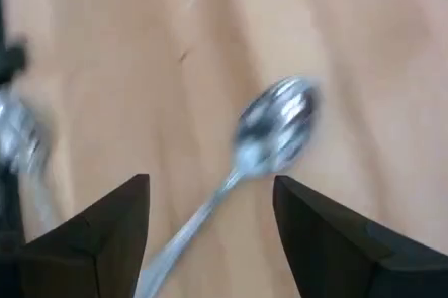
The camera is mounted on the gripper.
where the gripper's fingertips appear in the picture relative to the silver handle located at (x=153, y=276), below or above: above
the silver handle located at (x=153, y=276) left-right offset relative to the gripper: 2.7 cm left
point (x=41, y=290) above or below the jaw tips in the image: below
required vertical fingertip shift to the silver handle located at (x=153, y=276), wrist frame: 9.4 cm down
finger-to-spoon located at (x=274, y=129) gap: 7.9 cm
